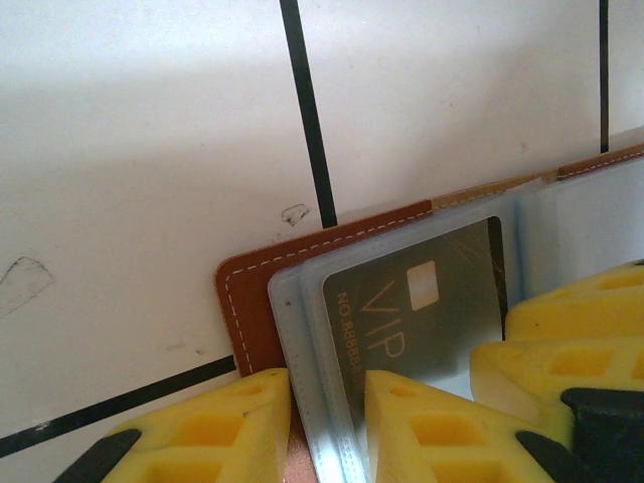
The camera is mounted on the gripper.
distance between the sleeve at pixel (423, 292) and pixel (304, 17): 6.8 centimetres.
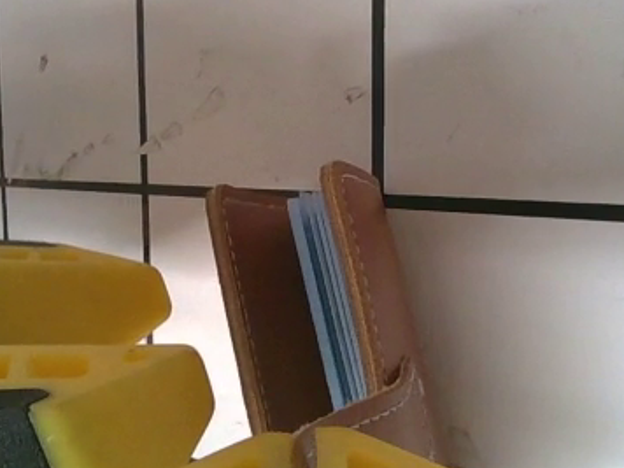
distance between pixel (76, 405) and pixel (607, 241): 12.0 centimetres.
